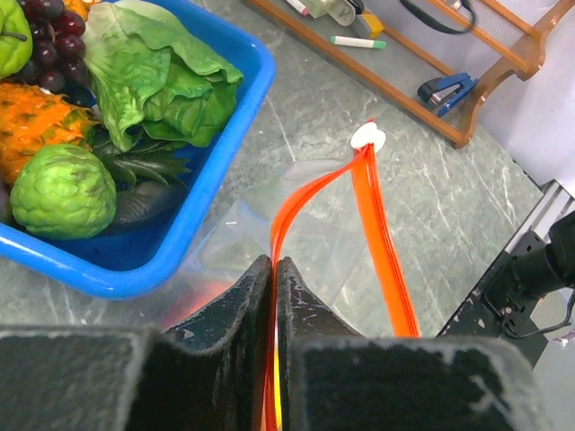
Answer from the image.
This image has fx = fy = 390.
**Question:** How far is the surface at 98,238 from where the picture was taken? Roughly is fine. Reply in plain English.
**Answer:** That's 0.37 metres.

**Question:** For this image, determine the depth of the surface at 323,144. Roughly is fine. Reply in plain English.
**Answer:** It's roughly 0.56 metres from the lens.

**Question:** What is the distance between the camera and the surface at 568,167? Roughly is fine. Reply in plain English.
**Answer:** I'd say 0.73 metres.

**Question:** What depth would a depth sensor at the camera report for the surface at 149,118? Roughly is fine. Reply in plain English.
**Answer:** Somewhere near 0.34 metres.

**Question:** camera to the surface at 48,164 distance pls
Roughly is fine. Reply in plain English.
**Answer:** The depth is 0.27 metres.

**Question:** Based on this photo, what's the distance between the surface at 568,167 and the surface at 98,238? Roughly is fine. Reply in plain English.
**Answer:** Around 0.81 metres, point to point.

